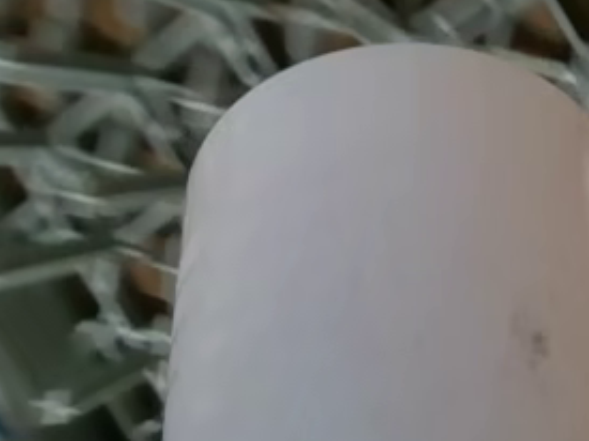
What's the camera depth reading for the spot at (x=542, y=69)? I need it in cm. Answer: 24.9cm.
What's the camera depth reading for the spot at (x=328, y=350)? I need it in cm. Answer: 7.6cm.
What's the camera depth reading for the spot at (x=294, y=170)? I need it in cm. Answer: 9.0cm.
